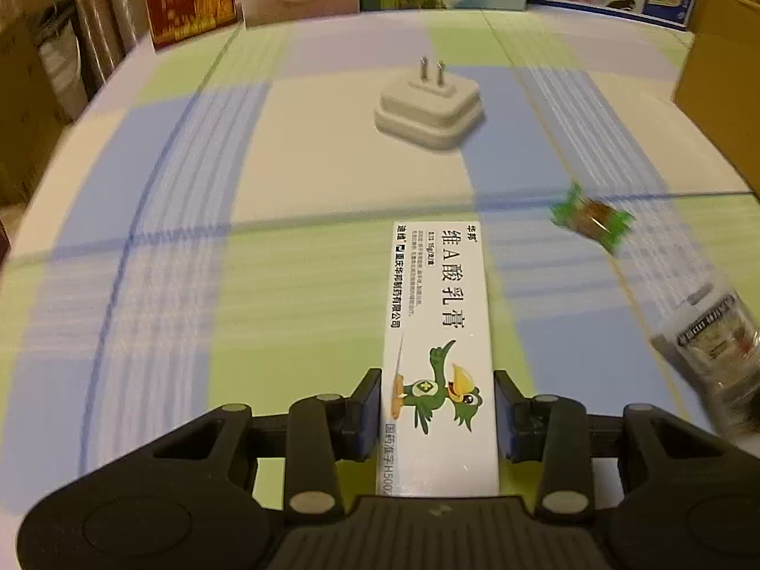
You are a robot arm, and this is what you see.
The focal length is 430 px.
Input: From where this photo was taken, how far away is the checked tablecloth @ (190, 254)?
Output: 21.6 centimeters
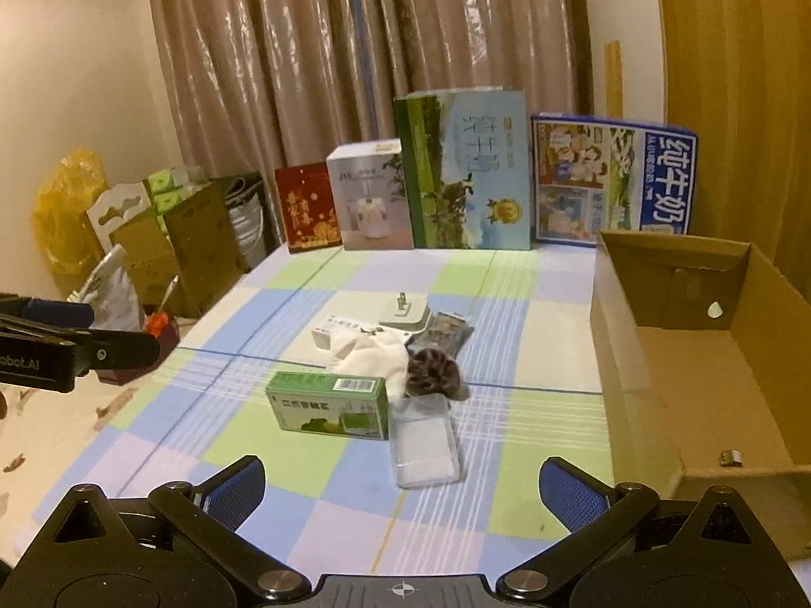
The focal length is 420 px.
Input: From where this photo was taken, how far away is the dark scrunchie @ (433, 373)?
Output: 41.9 centimeters
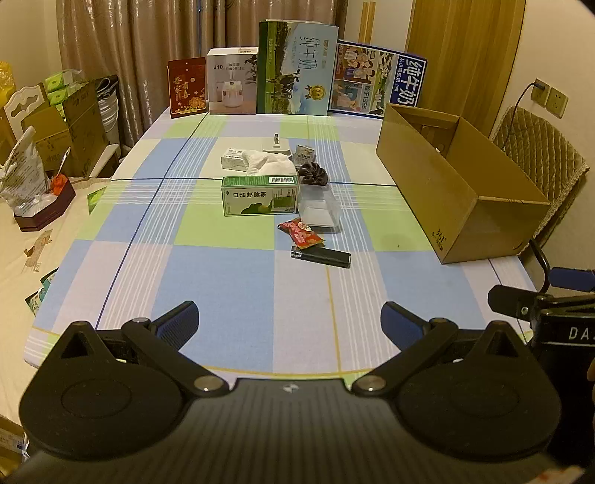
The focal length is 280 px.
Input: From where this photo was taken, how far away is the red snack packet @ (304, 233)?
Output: 38.9 centimeters
